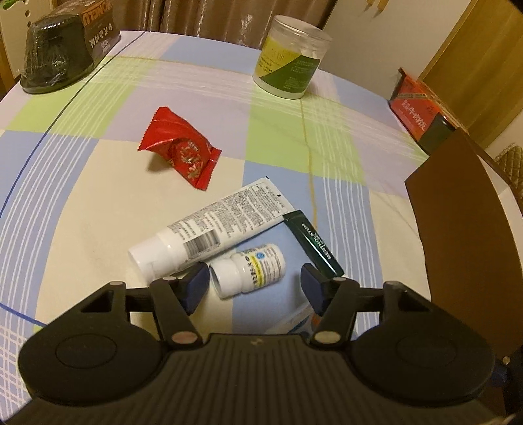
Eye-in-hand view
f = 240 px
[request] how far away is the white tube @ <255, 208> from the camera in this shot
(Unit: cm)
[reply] 19.2 cm
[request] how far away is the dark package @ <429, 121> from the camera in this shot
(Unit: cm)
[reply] 33.4 cm
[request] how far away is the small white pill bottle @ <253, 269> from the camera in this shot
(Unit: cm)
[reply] 15.0 cm
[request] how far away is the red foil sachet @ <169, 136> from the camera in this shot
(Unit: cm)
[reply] 17.3 cm
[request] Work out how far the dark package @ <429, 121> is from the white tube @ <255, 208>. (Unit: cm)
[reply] 37.3 cm
